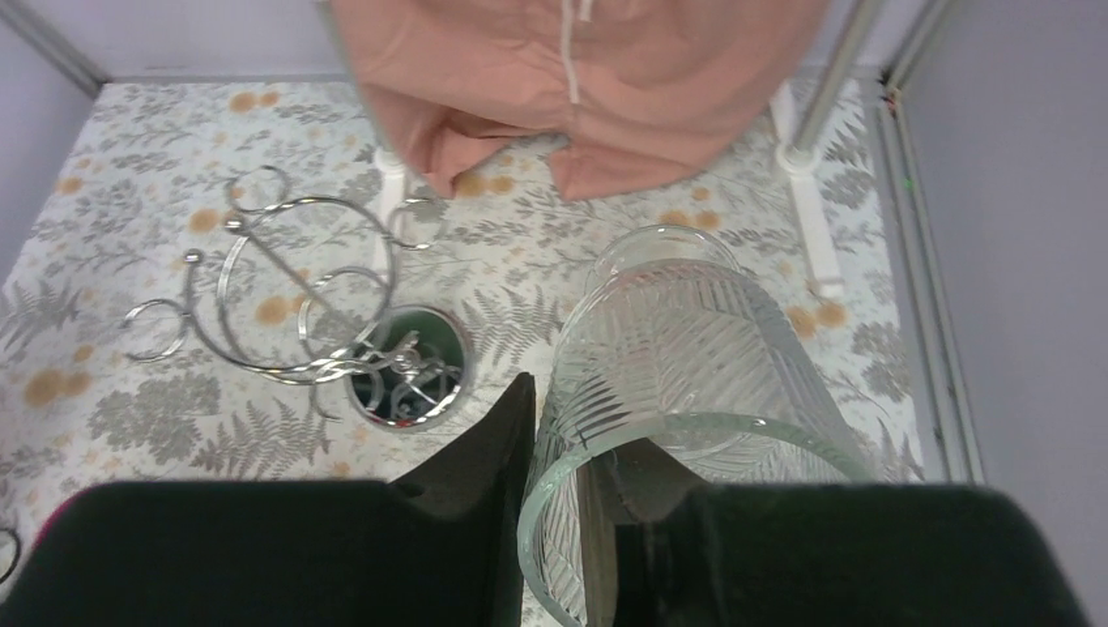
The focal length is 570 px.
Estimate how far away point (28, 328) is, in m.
0.70
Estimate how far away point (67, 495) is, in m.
0.61
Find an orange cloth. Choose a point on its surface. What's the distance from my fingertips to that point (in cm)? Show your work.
Where the fingertips would meet: pixel (556, 389), depth ≈ 14.9 cm
Orange cloth: pixel (682, 64), depth ≈ 55.1 cm
Forward = object depth − fingertip depth = 55.1 − 14.9 = 40.2 cm
Right of the fingertips ≈ 12.2 cm
Down from the fingertips ≈ -26.9 cm
Total distance = √(forward² + right² + down²) = √(40.2² + 12.2² + (-26.9)²) = 49.9 cm
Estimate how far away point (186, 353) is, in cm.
66.7
